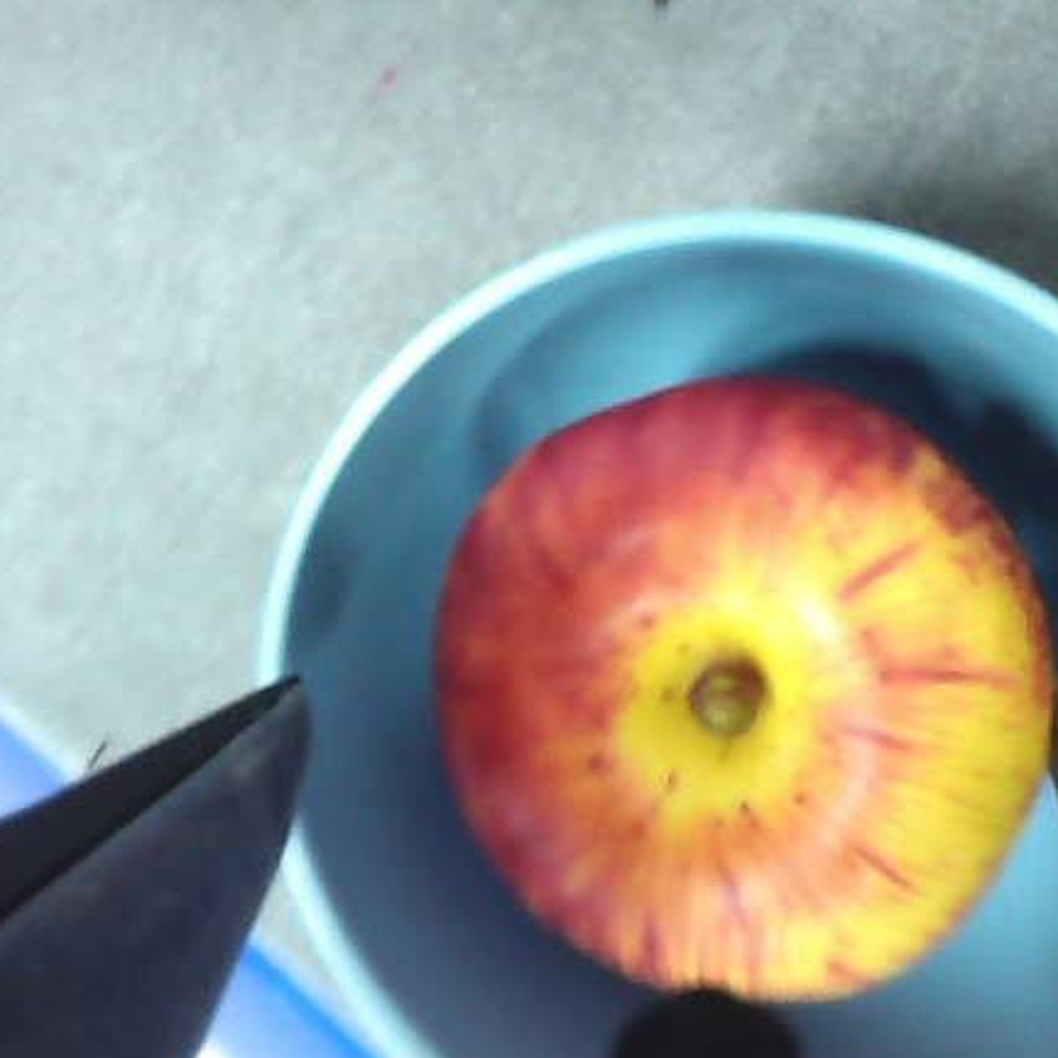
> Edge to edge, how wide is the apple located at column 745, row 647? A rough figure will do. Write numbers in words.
three inches
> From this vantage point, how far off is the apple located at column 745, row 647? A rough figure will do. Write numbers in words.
five inches
